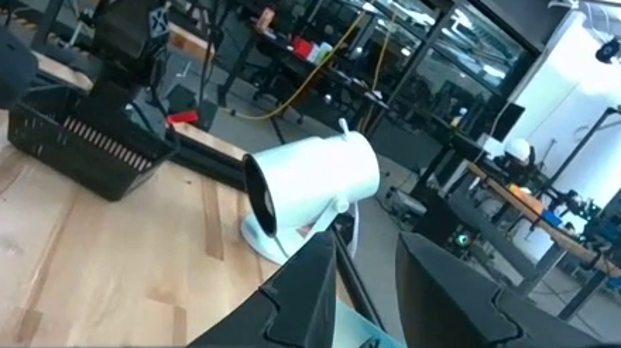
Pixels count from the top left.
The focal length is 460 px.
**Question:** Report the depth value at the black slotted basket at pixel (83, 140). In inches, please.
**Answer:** 18.5 in

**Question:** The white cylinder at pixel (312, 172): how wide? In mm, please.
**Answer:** 89 mm

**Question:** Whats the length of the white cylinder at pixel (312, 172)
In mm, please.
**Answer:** 172 mm

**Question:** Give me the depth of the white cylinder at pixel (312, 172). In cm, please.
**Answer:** 54.8 cm

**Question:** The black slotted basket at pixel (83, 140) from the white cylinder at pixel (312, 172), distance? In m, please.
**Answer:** 0.247 m

